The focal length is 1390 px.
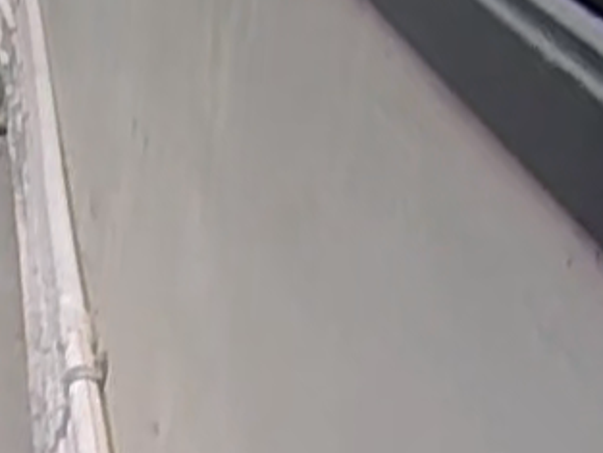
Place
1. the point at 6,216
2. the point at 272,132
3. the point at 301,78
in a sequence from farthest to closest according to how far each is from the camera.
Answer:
the point at 6,216, the point at 272,132, the point at 301,78

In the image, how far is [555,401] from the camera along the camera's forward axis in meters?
0.317

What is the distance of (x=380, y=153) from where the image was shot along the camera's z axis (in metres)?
0.465

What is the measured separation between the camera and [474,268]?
1.209 feet

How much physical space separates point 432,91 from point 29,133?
4.732 ft

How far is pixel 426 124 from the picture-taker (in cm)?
40.3

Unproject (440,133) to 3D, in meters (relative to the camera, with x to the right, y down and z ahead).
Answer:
(0.037, -0.025, 0.388)

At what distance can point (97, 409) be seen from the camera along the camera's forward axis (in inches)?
39.99

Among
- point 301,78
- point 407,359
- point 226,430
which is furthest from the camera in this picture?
point 226,430

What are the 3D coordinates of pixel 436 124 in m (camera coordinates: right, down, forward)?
(0.037, -0.028, 0.393)

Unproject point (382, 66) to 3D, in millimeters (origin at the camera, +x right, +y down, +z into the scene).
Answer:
(25, -51, 452)

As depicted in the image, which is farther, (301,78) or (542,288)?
(301,78)

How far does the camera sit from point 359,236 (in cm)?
48.8

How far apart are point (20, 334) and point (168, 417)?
2.036 feet

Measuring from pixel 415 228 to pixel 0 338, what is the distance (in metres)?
1.089

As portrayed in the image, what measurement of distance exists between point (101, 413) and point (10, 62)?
1.105 metres

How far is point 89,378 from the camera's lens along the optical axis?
3.363 ft

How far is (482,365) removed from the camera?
368 mm

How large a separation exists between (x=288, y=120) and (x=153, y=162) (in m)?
0.336

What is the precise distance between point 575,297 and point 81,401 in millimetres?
770

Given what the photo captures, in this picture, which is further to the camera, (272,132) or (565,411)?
(272,132)

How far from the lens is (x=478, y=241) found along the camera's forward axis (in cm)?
36.3

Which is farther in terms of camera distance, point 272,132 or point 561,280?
point 272,132
